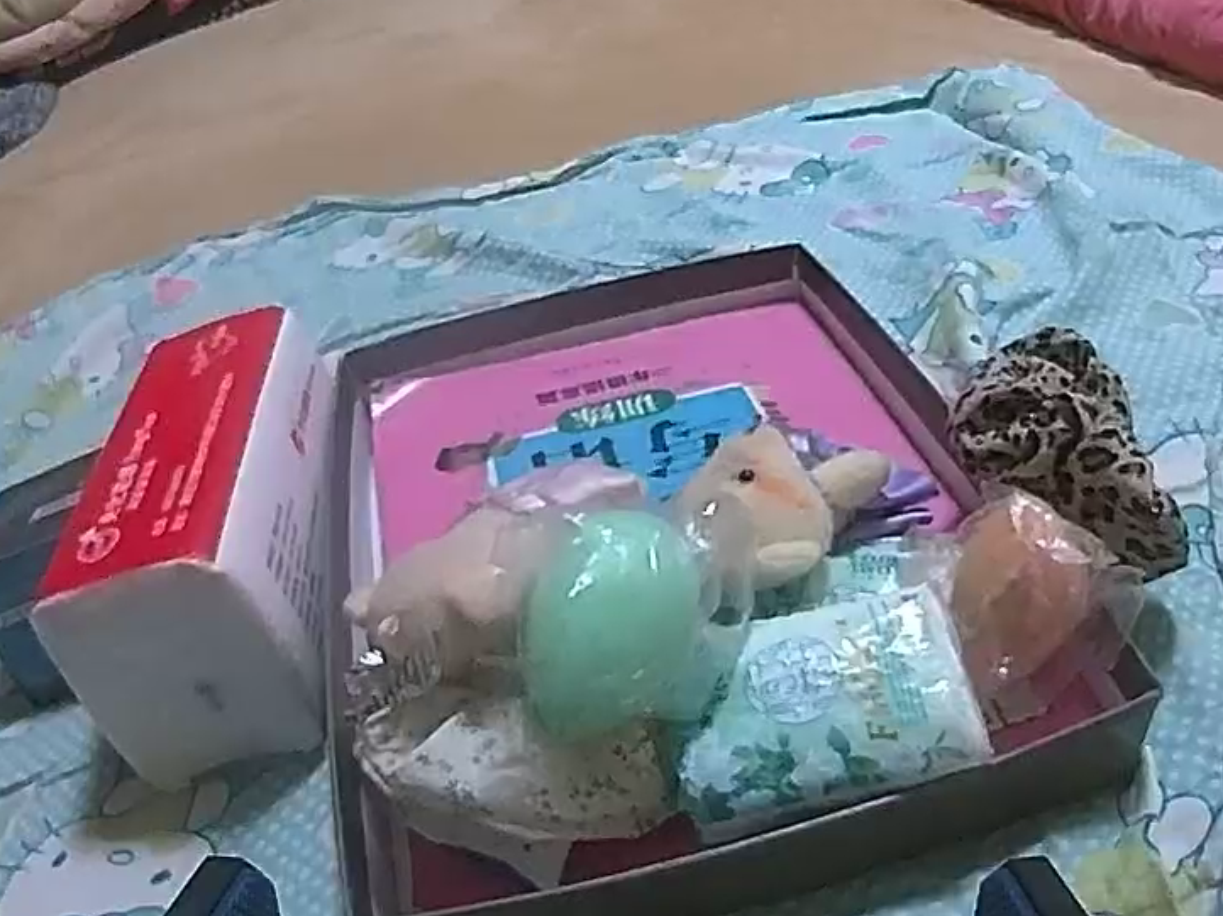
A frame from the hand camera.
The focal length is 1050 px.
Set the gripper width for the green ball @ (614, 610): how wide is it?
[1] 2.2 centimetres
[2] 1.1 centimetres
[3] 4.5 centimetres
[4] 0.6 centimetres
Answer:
3
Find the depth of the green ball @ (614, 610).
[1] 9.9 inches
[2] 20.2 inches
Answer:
1
